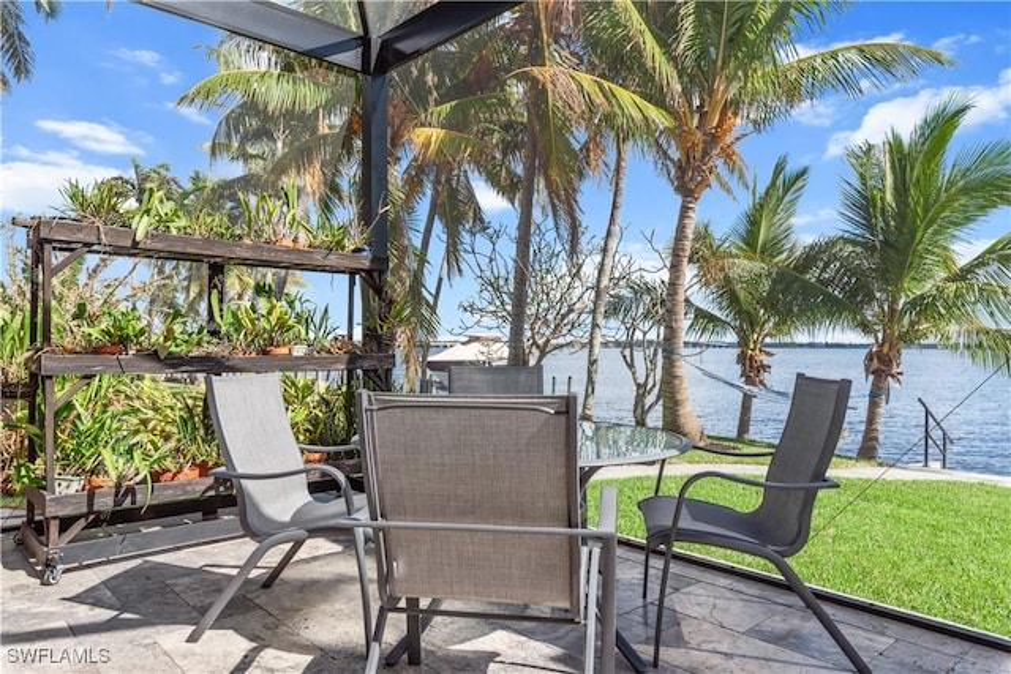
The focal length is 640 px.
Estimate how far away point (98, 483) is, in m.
3.117
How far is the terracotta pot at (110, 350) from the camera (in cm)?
315.0
